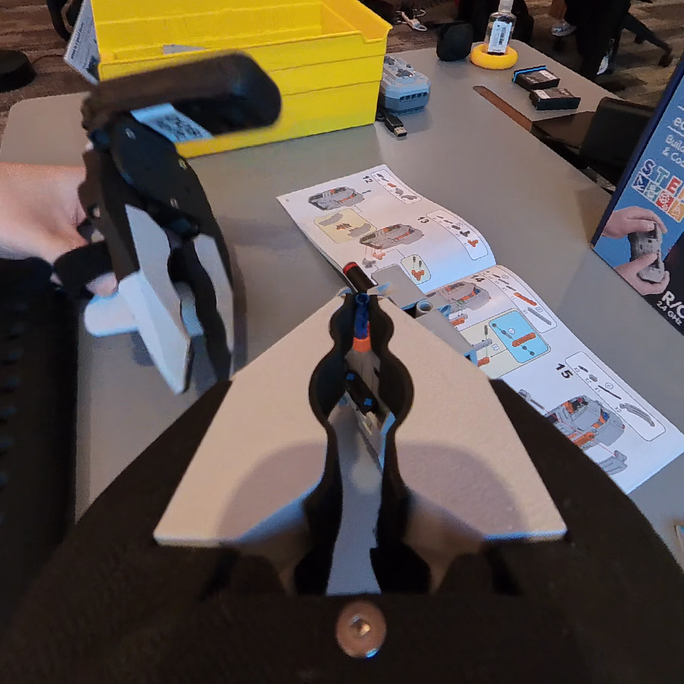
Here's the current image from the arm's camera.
Comparing how far the bottle @ <499, 23> and the grey module @ <404, 82> are from the camera, the farther is the bottle.
From the lens, the grey table @ <491, 153> is about 46 centimetres away.
The open instruction booklet @ <415, 224> lies at roughly 37 centimetres from the camera.
From the camera's viewpoint, the closer of pixel <595, 423> and pixel <65, 14> is pixel <595, 423>.
Measured in 3D, the distance from the grey module @ <404, 82> to the grey table @ <491, 153> is 14 centimetres.
